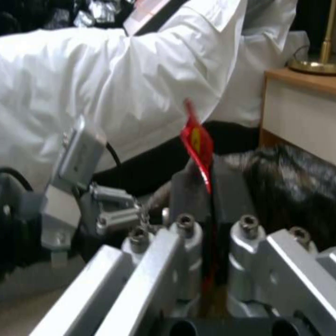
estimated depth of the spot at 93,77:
594 mm
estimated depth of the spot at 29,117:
560 mm
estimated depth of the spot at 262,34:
742 mm
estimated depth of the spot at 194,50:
622 mm
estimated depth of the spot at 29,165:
566 mm
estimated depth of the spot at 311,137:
638 mm
